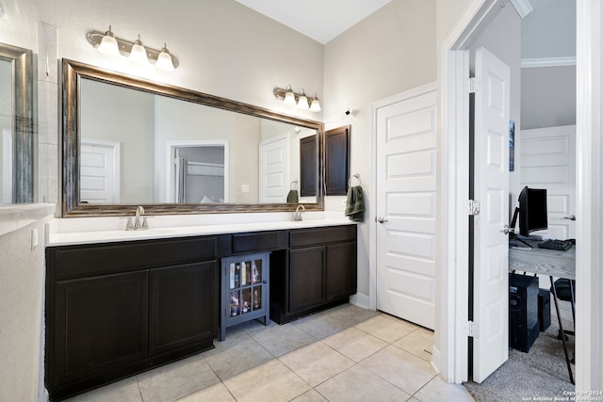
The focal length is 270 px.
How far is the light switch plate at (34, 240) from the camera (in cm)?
119.2
